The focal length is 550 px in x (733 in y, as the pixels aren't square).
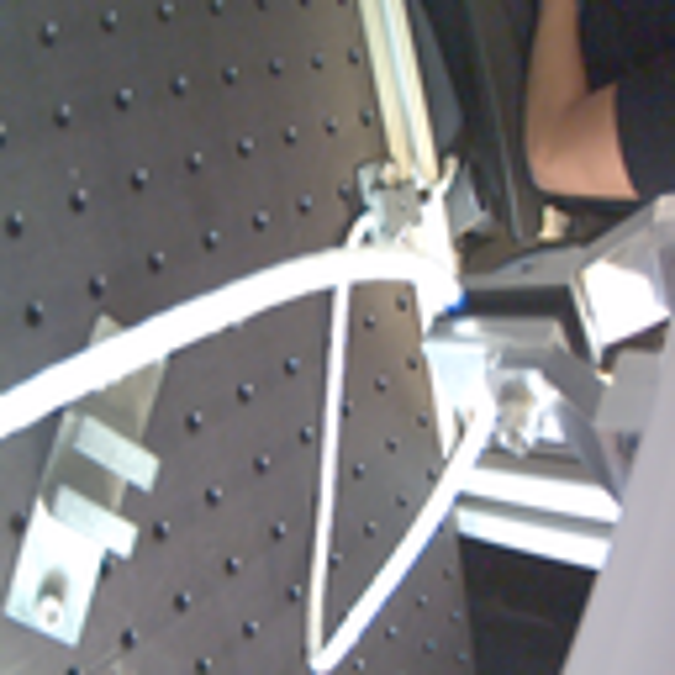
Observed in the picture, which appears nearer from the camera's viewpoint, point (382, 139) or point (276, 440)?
point (276, 440)

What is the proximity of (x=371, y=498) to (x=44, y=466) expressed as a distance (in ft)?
0.53

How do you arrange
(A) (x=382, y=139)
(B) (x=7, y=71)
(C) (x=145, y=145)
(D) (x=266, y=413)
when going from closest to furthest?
(B) (x=7, y=71) < (C) (x=145, y=145) < (D) (x=266, y=413) < (A) (x=382, y=139)

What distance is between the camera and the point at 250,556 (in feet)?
0.77

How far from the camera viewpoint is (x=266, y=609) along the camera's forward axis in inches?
9.39

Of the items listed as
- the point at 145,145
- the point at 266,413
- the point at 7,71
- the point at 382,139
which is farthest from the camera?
the point at 382,139

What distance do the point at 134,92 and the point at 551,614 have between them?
617 mm

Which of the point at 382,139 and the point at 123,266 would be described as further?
the point at 382,139

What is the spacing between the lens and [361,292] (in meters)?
0.28

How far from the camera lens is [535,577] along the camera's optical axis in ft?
2.08

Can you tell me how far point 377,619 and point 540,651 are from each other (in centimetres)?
39.1

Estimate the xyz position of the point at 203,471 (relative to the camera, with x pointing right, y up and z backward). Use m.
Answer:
(-0.053, -0.042, -0.221)

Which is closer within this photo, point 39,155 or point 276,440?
point 39,155

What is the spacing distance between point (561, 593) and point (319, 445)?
1.635 ft

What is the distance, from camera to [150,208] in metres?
0.21

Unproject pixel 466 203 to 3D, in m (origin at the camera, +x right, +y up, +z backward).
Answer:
(0.138, 0.103, -0.554)

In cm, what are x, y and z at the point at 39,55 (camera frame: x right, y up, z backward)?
(-11.0, 7.9, -17.9)

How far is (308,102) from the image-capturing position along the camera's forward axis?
0.26m

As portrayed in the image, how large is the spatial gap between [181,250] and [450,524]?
199 millimetres

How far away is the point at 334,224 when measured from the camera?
26.7cm

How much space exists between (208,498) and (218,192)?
0.317ft

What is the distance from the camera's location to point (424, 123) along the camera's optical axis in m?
0.31

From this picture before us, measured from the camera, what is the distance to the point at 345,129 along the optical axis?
0.27m
